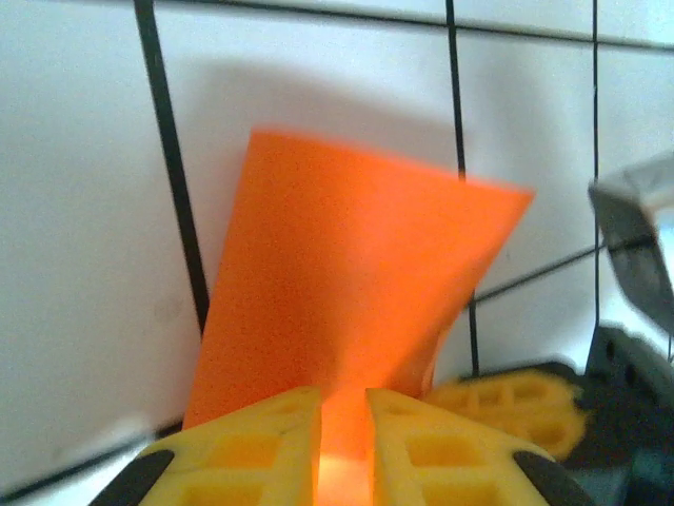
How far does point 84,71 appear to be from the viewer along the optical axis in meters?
0.086

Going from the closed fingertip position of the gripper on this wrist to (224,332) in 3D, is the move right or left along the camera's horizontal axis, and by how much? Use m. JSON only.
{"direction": "left", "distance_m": 0.029}

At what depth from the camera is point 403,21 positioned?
0.131 metres

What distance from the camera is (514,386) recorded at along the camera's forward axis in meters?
0.136

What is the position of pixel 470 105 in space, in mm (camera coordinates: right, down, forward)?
(49, -54, 151)

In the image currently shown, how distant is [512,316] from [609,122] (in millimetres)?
117

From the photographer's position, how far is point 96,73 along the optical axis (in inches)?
3.42

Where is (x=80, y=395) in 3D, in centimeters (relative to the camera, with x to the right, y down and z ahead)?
(-5.6, 3.1, 9.1)

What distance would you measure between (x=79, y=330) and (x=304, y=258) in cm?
5.4

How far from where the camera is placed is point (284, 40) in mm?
109

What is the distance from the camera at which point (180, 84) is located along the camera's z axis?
9.6 cm

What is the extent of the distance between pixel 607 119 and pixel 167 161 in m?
0.213

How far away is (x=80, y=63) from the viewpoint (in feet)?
0.280

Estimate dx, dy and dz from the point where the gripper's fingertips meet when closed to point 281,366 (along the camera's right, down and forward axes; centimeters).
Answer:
(-1.6, -0.4, 2.1)

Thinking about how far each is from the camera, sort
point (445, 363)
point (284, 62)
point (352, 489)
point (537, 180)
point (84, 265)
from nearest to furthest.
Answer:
point (84, 265), point (284, 62), point (352, 489), point (445, 363), point (537, 180)

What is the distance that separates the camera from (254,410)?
3.07 inches

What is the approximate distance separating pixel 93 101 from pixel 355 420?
0.110m

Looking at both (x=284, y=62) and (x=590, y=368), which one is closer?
(x=284, y=62)

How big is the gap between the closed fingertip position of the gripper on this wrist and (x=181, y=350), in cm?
4.2

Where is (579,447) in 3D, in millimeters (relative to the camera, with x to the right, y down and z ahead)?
(62, 49, 104)

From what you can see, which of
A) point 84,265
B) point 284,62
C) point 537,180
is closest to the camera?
point 84,265

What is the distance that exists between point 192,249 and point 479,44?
0.413 feet

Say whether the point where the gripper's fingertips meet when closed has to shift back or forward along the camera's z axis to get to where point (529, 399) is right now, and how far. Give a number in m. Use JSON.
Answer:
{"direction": "forward", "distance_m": 0.037}

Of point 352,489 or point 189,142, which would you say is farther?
point 352,489

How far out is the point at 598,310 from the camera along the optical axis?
0.728 feet

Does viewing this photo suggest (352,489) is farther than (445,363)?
No

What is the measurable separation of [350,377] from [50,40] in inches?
4.32
